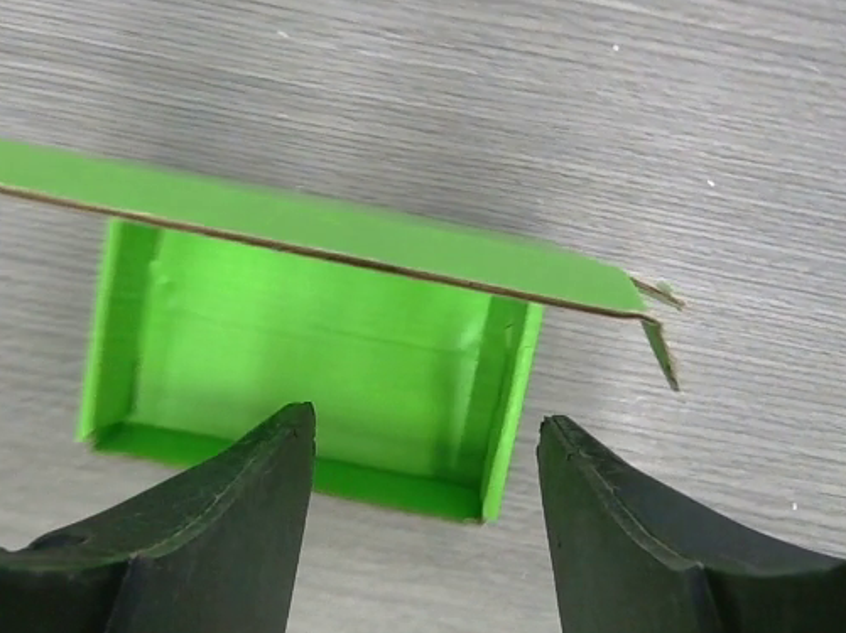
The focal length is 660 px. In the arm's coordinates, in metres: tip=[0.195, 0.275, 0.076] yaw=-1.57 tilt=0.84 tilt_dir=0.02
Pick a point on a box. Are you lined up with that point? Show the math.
Box: pixel (249, 301)
Where the gripper would land, going straight down: (430, 396)
Offset right in the picture ≈ -0.058 m
Offset up in the picture ≈ 0.030 m
Picture right, in the arm's axes = (cos(yaw), sin(yaw)) = (cos(-1.57), sin(-1.57)) = (0.001, -1.000)
Picture up, in the arm's axes = (-sin(yaw), cos(yaw)) = (1.000, 0.001)
Move = offset right · picture right + offset up · picture up = -0.058 · (0.001, -1.000) + 0.030 · (1.000, 0.001) = (0.030, 0.058) m
Goal = tip + move = (0.195, 0.275) + (0.030, 0.058) = (0.225, 0.333) m
Length of the move = √(0.030² + 0.058²) = 0.065 m
Lined up (within 0.02 m)? 0.065 ≥ 0.02, so no
